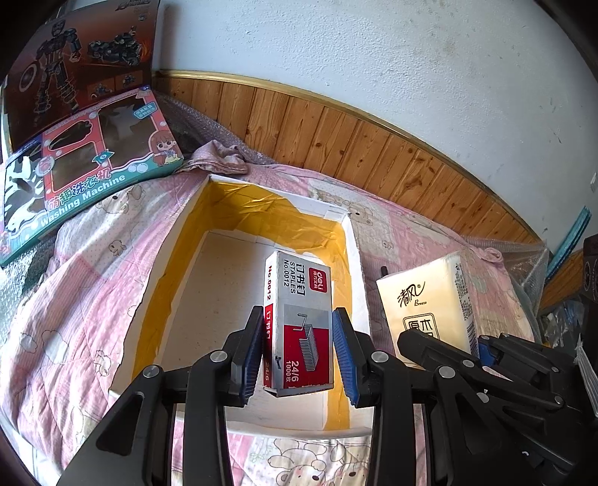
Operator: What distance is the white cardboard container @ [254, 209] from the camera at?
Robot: approx. 35.1 centimeters
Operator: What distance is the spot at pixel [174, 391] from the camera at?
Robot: approx. 6.2 centimeters
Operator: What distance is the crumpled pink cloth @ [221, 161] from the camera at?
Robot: approx. 47.4 centimeters
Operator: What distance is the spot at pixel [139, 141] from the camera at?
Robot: approx. 35.9 centimeters
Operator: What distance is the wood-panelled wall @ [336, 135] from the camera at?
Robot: approx. 53.6 centimeters
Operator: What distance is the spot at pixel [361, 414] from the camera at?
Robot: approx. 17.5 centimeters
